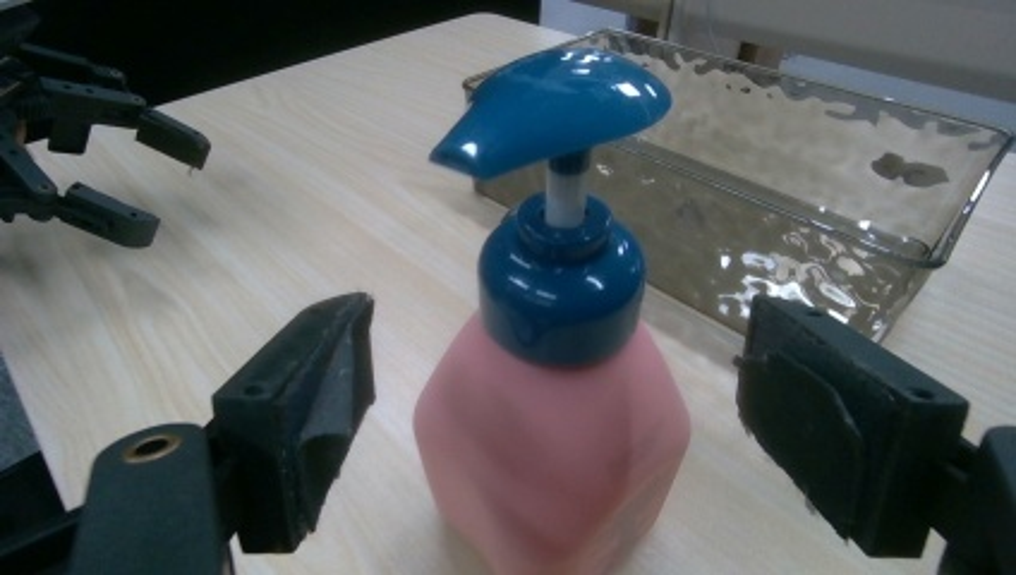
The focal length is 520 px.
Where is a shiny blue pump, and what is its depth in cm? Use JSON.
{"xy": [566, 101], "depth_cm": 8.1}
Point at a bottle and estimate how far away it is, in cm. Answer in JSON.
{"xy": [552, 425], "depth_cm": 11.9}
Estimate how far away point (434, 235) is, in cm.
33.5
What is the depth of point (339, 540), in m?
0.197
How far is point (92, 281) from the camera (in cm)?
30.8
